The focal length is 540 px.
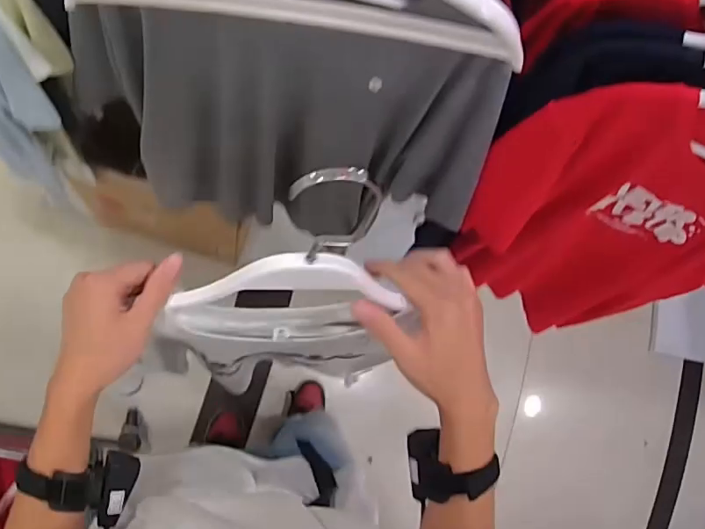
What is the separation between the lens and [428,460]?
0.475m

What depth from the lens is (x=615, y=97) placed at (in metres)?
0.424

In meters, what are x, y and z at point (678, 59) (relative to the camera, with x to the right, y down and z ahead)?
(0.311, -0.155, 0.399)

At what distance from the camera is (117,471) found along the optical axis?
0.413 meters

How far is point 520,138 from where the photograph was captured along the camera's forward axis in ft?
1.674

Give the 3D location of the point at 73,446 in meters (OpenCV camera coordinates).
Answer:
(-0.205, 0.152, 0.367)

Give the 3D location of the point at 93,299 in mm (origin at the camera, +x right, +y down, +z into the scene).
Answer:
(-192, 31, 373)

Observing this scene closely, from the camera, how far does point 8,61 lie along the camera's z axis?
0.413 m

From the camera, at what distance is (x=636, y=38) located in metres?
0.416

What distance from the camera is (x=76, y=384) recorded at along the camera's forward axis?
36.8 centimetres

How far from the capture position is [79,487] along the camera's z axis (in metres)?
0.374

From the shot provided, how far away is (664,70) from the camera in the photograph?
0.406 meters
